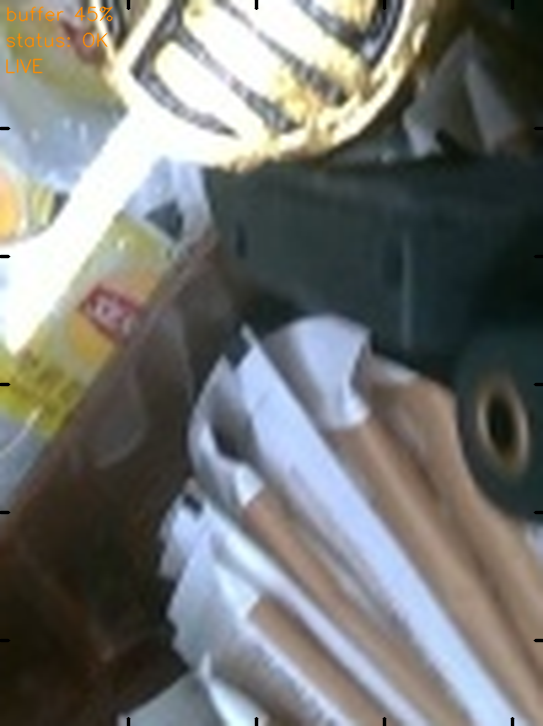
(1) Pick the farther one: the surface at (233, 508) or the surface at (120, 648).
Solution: The surface at (120, 648)
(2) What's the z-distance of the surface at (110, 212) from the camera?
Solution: 14.8 cm
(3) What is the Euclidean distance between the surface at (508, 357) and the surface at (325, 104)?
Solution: 2.8 cm
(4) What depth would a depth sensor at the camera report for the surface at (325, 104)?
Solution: 8.7 cm
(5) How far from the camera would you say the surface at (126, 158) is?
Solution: 13.9 cm
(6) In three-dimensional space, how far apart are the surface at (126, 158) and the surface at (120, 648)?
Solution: 8.6 cm
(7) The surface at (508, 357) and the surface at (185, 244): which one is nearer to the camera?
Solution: The surface at (508, 357)
